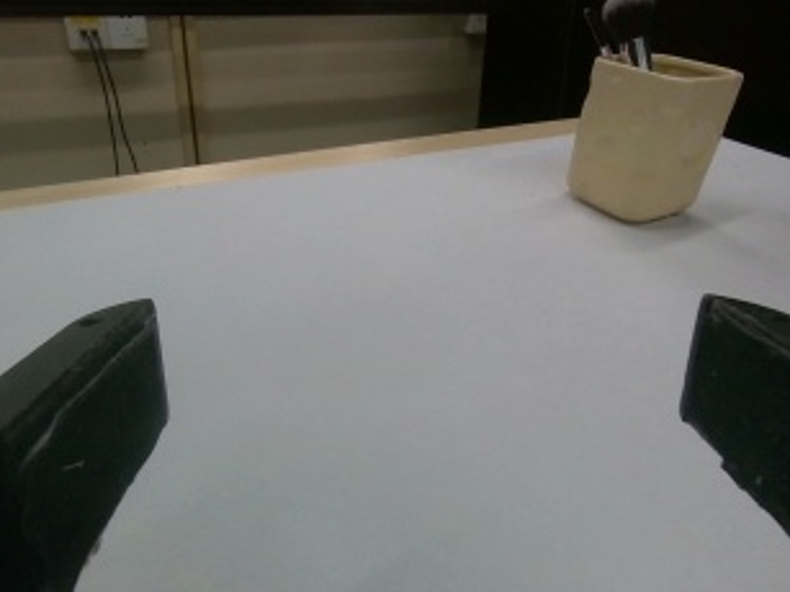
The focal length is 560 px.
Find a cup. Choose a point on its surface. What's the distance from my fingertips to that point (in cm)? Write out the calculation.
Where the fingertips would meet: at (419, 315), depth ≈ 11.2 cm
Cup: at (654, 114), depth ≈ 37.7 cm
Forward = object depth − fingertip depth = 37.7 − 11.2 = 26.5 cm
Right of the fingertips ≈ 18.6 cm
Down from the fingertips ≈ -12.1 cm
Distance = √(forward² + right² + down²) = √(26.5² + 18.6² + (-12.1)²) = 34.6 cm
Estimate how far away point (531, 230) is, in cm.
40.4
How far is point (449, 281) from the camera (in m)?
0.338
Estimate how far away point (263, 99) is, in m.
1.547
